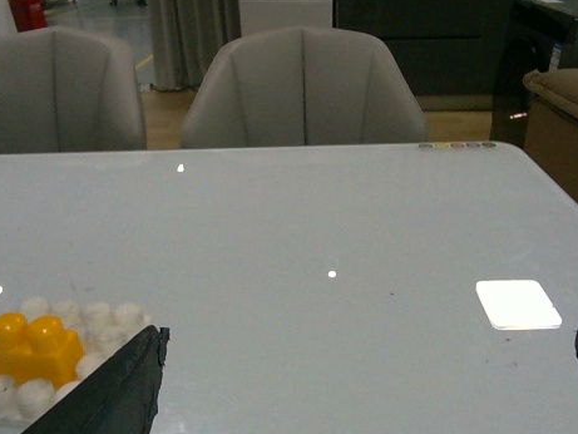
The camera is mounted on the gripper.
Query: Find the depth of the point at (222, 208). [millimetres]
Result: roughly 705 millimeters
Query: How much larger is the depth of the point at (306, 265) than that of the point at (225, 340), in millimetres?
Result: roughly 103 millimeters
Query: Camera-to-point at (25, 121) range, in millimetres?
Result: roughly 1022 millimeters
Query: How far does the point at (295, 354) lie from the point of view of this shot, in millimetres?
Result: roughly 456 millimeters
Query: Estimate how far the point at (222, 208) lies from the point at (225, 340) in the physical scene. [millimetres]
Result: roughly 265 millimeters
